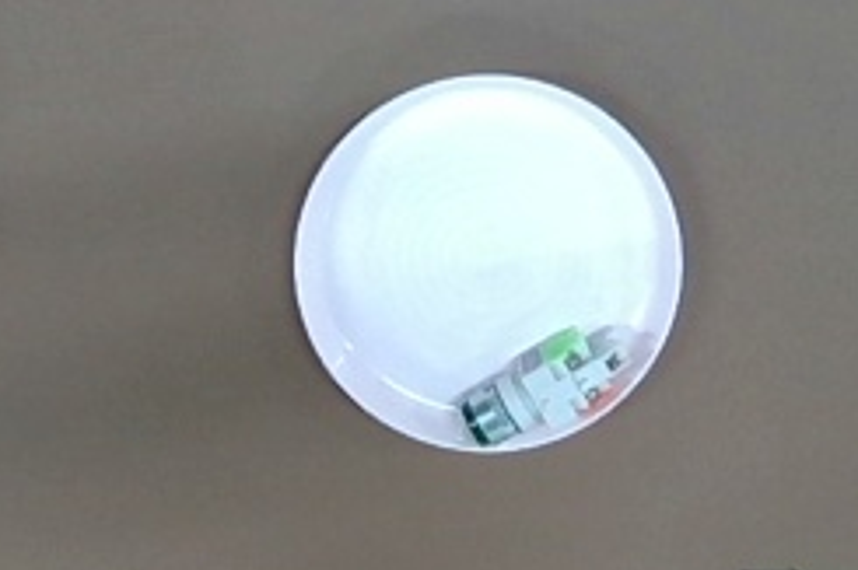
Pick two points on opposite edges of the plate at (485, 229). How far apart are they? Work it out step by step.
Physical span ~ 18.4 cm
Opposite edges: (295, 262), (681, 262)
Apparent span = 681 - 295 = 386 px
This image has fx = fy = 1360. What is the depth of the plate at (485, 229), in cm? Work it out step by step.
Distance = focal length * physical span / apparent span = 1360 * 18.4 / 386 = 64.8 cm
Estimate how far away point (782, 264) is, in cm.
66.0
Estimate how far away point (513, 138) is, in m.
0.648
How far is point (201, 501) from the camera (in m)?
0.681
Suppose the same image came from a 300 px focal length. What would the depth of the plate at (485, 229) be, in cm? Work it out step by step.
Distance = focal length * physical span / apparent span = 300 * 18.4 / 386 = 14.3 cm
